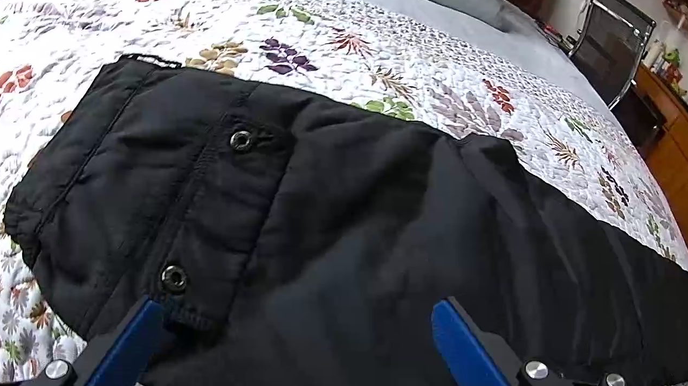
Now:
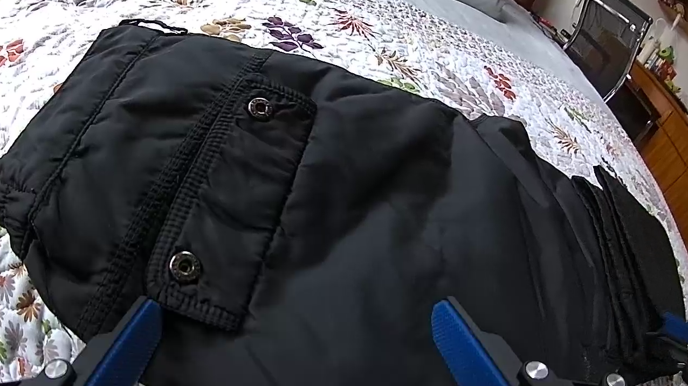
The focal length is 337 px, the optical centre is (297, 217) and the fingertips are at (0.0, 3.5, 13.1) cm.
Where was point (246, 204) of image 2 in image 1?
[227, 228]
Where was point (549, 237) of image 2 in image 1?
[525, 257]
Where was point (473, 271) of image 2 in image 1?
[437, 292]
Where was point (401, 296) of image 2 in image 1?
[365, 315]
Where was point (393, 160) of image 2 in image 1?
[368, 186]
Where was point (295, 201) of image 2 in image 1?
[272, 225]
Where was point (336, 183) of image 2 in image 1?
[311, 209]
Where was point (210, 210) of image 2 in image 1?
[195, 232]
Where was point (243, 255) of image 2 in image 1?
[224, 273]
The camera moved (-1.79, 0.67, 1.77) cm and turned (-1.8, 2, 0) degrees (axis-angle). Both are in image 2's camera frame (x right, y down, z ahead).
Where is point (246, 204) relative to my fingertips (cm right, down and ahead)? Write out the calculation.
In image 1: (227, 228)
Lens distortion: small
Corrected for the turn = (227, 228) rotated by (1.8, -2, 0) degrees = (215, 217)
Shift in x = 215 - 246 = -31 px
Pixels from centre = 215 - 297 = -82 px
Depth = (focal length × move right - pixels from centre × move ahead) / shift = (337 × (-1.79) - (-82) × 1.77) / (-31) = (-603.23 - (-145.14)) / (-31) = -458.09 / (-31) = 14.8 cm
Right of the camera = (x - centre x) × depth / focal length = (246 - 297) × 14.8 / 337 = -2.2 cm
Down from the camera = (y - centre y) × depth / focal length = (204 - 217) × 14.8 / 337 = -0.6 cm
From the fingertips = (right, down, depth) - fingertips = (-2.2, -0.6, 14.8) - (0.0, 3.5, 13.1) = (-2.2, -4.1, 1.7) cm
Between the fingers? no
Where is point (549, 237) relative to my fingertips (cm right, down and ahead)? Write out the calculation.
In image 1: (525, 257)
Lens distortion: too large to triangulate
Depth ≈ 17.9 cm
Right of the camera ≈ 16.9 cm
Down from the camera ≈ 1.3 cm
From the fingertips = (right, down, depth) - fingertips = (16.9, 1.3, 17.9) - (0.0, 3.5, 13.1) = (16.9, -2.2, 4.8) cm
Between the fingers? no
